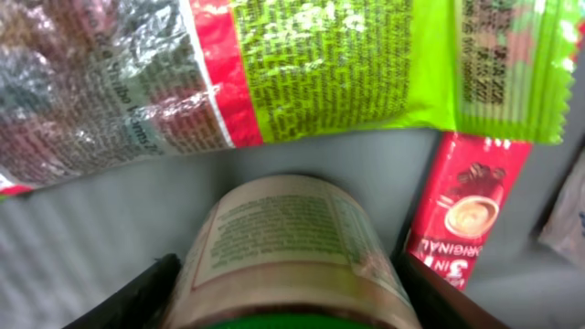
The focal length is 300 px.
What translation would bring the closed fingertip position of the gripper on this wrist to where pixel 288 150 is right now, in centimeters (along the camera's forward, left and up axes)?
(0.5, 0.1, 3.9)

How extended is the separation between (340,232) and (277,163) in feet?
0.12

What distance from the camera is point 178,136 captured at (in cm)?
7.7

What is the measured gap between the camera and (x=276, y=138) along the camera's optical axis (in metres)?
0.08

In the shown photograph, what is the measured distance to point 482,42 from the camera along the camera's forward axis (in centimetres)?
6.8

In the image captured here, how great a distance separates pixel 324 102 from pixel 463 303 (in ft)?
0.18

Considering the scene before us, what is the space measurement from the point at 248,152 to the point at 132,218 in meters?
0.05

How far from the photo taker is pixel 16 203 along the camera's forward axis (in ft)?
0.36

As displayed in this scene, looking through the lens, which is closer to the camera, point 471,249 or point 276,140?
point 276,140

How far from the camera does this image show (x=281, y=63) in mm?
68

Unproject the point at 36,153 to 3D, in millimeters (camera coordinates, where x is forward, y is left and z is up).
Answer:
(78, 68, 3)

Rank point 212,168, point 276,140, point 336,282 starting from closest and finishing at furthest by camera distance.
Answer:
point 336,282, point 276,140, point 212,168

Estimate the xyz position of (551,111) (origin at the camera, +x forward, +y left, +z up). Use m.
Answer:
(0.066, -0.058, 0.012)

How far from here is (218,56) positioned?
0.07 meters

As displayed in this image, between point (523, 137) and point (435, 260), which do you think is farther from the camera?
point (435, 260)

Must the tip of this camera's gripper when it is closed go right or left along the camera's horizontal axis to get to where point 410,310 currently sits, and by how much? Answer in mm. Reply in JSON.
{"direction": "right", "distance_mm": 28}

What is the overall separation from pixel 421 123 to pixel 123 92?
79mm

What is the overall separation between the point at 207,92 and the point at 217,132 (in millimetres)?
11

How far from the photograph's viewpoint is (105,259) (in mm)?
120

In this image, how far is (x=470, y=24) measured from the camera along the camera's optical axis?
0.07m

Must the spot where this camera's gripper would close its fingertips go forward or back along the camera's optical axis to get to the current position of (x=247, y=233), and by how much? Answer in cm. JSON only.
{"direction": "back", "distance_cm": 2.0}

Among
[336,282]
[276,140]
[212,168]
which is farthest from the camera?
[212,168]

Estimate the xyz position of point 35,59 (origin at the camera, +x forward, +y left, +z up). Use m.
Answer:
(0.066, 0.058, 0.024)

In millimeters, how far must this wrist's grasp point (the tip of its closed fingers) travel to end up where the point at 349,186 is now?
35

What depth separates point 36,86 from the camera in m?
0.07
